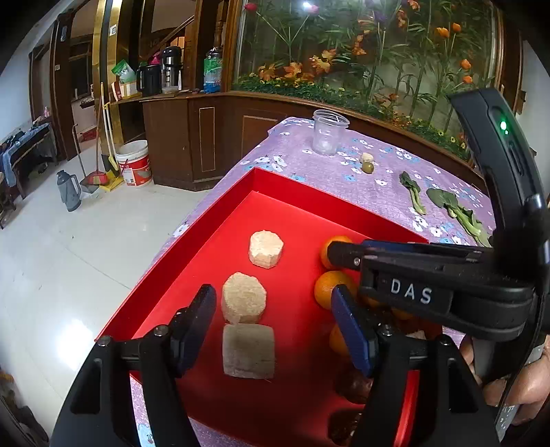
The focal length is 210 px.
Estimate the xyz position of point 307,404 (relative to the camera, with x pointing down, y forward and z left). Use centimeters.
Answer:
(11.7, 10.7, -2.3)

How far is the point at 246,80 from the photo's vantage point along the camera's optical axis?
1.103 m

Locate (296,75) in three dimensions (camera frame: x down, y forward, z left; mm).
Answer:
(-933, 1009, -134)

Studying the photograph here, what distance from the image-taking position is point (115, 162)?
4.623 ft

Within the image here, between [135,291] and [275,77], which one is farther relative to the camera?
[275,77]

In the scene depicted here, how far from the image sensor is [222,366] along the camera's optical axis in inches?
4.70

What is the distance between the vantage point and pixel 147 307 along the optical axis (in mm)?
128

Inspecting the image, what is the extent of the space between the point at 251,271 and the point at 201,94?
131.7cm

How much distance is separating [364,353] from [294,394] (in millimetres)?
85

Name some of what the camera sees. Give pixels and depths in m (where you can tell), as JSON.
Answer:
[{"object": "red tray", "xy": [344, 199]}, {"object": "wooden sideboard", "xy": [193, 138], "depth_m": 1.238}]

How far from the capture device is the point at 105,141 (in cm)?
131.8

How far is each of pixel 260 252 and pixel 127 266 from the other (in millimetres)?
1164

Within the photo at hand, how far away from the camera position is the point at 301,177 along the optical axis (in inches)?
13.03

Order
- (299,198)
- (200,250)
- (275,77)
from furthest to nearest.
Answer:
1. (275,77)
2. (299,198)
3. (200,250)

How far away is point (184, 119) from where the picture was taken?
1.120m

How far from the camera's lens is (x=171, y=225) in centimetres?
124.7

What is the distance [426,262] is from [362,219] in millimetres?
166

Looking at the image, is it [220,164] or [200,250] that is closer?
[200,250]
